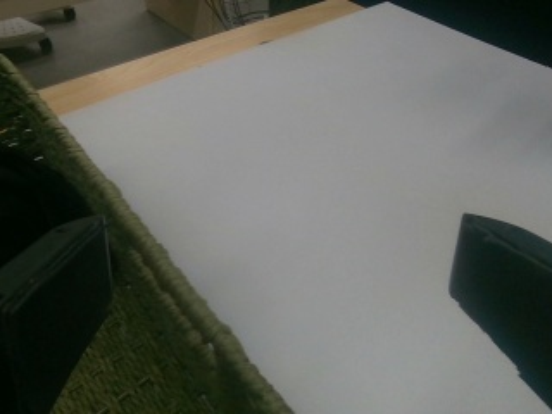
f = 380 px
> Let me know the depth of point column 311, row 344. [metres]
about 0.247 metres
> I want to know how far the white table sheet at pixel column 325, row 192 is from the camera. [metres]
about 0.343 metres
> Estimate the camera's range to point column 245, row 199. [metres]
about 0.327 metres
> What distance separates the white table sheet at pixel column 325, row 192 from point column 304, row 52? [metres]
about 0.268 metres
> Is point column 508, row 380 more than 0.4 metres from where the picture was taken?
no
